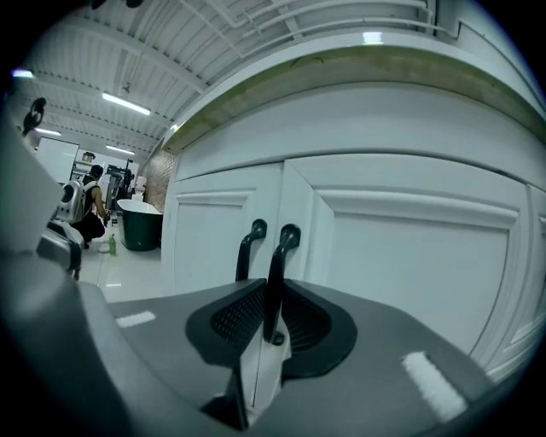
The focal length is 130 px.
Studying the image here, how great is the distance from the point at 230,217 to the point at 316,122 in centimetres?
13.4

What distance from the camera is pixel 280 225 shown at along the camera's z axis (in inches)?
4.36

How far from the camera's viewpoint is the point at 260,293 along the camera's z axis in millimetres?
93

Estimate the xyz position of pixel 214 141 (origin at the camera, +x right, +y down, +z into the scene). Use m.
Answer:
(-0.099, -0.126, 0.188)

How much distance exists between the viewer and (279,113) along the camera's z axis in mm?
125

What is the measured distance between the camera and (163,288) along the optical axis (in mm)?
279

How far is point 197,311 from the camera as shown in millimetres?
47

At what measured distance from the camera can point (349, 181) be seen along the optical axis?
86 mm

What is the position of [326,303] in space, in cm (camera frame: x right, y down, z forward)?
(3.0, 5.0, 6.3)

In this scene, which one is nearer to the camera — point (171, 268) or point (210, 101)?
point (210, 101)

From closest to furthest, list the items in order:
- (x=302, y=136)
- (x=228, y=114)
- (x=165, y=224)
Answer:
(x=302, y=136) < (x=228, y=114) < (x=165, y=224)

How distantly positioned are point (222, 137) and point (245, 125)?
0.049 m

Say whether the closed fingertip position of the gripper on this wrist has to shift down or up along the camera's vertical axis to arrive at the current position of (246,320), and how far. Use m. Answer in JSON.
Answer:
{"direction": "down", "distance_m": 0.018}

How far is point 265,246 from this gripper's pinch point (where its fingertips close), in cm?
2.7

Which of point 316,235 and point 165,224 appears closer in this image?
point 316,235

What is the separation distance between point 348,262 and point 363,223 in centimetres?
3.0

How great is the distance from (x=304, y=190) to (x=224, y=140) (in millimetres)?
153

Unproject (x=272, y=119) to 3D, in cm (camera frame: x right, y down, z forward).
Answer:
(-0.1, -11.3, 13.0)

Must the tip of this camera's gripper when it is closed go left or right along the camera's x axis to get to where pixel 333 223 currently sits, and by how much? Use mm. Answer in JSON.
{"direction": "right", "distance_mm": 51}

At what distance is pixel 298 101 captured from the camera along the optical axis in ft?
0.375

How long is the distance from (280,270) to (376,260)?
74 mm

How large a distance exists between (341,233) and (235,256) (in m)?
0.107

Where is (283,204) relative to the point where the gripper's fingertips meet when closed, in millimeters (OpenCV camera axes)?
(16, -63, 5)

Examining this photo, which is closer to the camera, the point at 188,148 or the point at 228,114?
the point at 228,114

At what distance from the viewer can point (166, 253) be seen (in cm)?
25.9

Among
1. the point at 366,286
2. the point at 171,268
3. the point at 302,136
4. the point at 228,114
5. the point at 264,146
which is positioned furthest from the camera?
the point at 171,268

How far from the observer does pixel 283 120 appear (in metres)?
0.121
